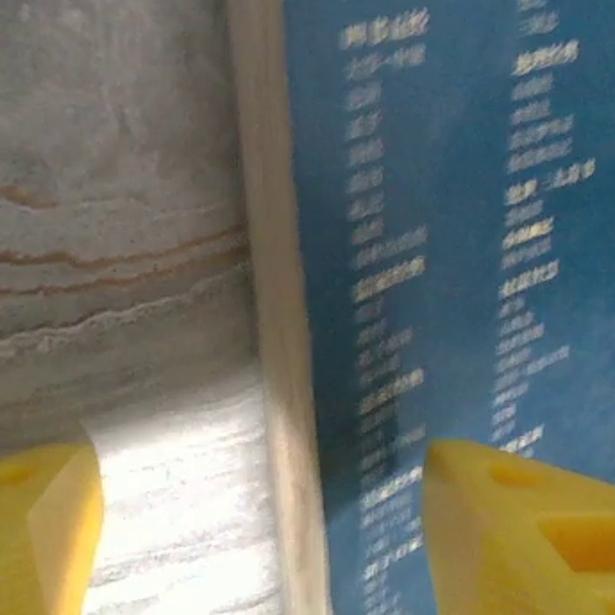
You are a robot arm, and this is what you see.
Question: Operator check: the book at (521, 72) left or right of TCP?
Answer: Right.

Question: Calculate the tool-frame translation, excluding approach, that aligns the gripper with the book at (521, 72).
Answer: Right: 36 mm / up: 48 mm.

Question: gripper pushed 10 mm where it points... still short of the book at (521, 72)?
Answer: Yes.

